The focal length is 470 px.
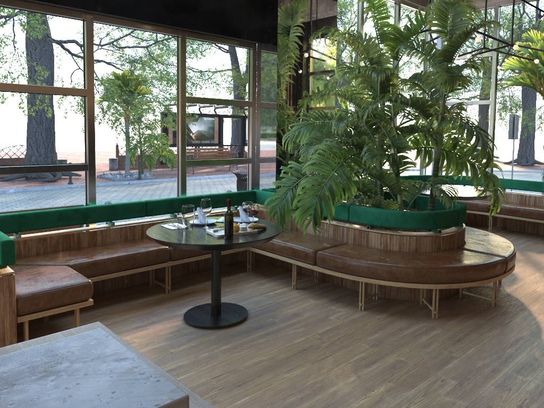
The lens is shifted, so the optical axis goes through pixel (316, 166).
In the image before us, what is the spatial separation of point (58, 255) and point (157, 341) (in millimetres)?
1274

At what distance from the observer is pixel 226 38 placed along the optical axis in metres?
5.45

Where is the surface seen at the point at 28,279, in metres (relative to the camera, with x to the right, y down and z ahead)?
(-2.08, 0.81, 3.40)

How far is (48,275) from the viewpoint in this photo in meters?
3.48

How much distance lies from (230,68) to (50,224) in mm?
2578

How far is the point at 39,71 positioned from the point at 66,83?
0.24m

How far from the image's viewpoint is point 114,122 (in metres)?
4.65

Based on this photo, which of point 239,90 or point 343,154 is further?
point 239,90

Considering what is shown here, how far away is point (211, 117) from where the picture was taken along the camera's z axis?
5.45 metres

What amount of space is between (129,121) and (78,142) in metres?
0.54

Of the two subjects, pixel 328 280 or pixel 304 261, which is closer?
pixel 304 261

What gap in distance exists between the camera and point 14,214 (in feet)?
12.8

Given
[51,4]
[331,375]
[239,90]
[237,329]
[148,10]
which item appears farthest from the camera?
[239,90]

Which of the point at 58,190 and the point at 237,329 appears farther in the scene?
the point at 58,190

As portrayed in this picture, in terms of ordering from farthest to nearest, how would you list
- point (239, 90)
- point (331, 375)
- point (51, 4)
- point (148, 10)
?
point (239, 90)
point (148, 10)
point (51, 4)
point (331, 375)

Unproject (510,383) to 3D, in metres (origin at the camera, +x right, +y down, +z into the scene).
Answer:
(1.23, 1.38, 2.99)

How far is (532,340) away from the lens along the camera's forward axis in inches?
143

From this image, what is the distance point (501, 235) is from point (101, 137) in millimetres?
5863

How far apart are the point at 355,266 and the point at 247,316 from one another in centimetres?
101

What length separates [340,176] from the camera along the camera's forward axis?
4.83m

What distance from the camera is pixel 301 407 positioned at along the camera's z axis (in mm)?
2690

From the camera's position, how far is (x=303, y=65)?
19.1ft

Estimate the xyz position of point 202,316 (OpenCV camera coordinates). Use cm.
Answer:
(-95, 125, 391)
